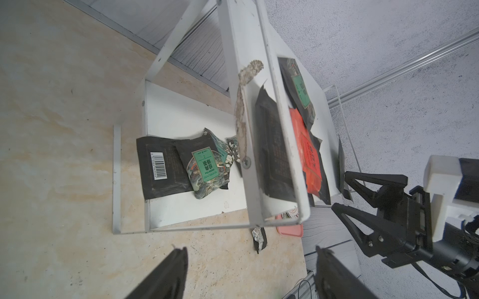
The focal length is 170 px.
How far away is the green label at pixel (203,157) from the hand's fingertips, in centimeters? Reply in plain English.

Right now, the green label at pixel (203,157) is 19.7 centimetres from the gripper tips.

